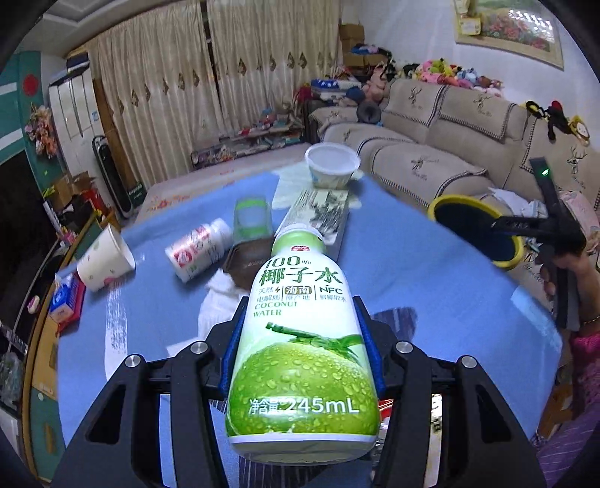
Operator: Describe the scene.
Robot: A black gripper holds a green and white bottle over a table covered in blue cloth, with cups, containers and other small items on it. Behind it is a living room with a beige sofa, stuffed toys and long patterned curtains. At the right, a person's hand holds a black device with a green light.
Operator: Camera distance of the spot at pixel [486, 277], in mm?
Robot: 219 mm.
Operator: nearer the camera? the spot at pixel [160, 328] or the spot at pixel [319, 332]
Robot: The spot at pixel [319, 332].
Operator: ok so the white plastic tub at [332, 165] and the spot at pixel [321, 321], which one is further away from the camera in this shot
Robot: The white plastic tub at [332, 165].
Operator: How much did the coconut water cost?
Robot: Can't tell from the photo.
Operator: Seen from the camera, which is farther off, the point at [319, 214] or the blue-clothed counter at [413, 285]?
Robot: The point at [319, 214].
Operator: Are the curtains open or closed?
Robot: Mostly closed.
